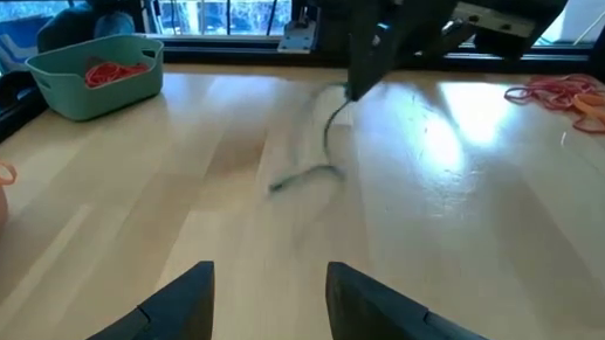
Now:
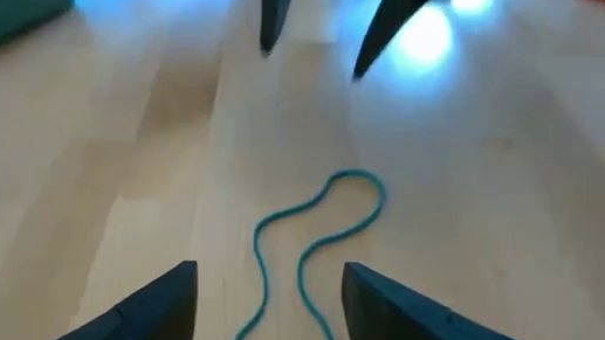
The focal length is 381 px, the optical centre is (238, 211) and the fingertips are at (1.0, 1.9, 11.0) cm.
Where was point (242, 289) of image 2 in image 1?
[278, 285]
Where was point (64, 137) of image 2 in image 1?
[153, 172]
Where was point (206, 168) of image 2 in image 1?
[254, 197]
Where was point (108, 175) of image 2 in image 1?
[184, 197]
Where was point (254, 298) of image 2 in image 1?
[284, 298]
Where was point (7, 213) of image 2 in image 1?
[113, 214]
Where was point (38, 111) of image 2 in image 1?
[135, 156]
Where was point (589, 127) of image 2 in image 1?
[540, 189]
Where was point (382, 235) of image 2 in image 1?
[378, 252]
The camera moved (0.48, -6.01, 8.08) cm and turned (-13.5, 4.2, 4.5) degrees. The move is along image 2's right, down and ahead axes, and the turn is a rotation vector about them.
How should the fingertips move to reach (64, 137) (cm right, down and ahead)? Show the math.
Same point in image 1: (153, 172)
Lens distortion: small
Corrected for the turn = (153, 172) rotated by (13.5, -4.2, -4.5) degrees = (111, 84)
Parallax in y = 84 - 137 = -53 px
Pixels from centre = 84 - 211 = -127 px
Depth = (focal length × move down - pixels from centre × move ahead) / parallax = (381 × (-6.01) - (-127) × 8.08) / (-53) = (-2289.81 - (-1026.16)) / (-53) = -1263.65 / (-53) = 23.8 cm
Right of the camera ≈ -11.0 cm
Down from the camera ≈ -4.7 cm
Offset = (right, down, depth) - fingertips = (-11.0, -4.7, 23.8) - (1.0, 1.9, 11.0) = (-12.0, -6.6, 12.8) cm
If I closed now, would that point be between the fingertips? no
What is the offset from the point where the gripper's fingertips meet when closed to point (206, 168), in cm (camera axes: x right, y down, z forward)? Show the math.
Same point in image 1: (254, 197)
Lens distortion: small
Corrected for the turn = (254, 197) rotated by (13.5, -4.2, -4.5) degrees = (221, 105)
Parallax in y = 105 - 168 = -63 px
Pixels from centre = 105 - 211 = -106 px
Depth = (focal length × move down - pixels from centre × move ahead) / parallax = (381 × (-6.01) - (-106) × 8.08) / (-63) = (-2289.81 - (-856.48)) / (-63) = -1433.33 / (-63) = 22.8 cm
Right of the camera = (x - centre x) × depth / focal length = (206 - 238) × 22.8 / 381 = -1.9 cm
Down from the camera = (y - centre y) × depth / focal length = (168 - 211) × 22.8 / 381 = -2.6 cm
Offset = (right, down, depth) - fingertips = (-1.9, -2.6, 22.8) - (1.0, 1.9, 11.0) = (-2.9, -4.5, 11.8) cm
If I closed now, would that point be between the fingertips? no
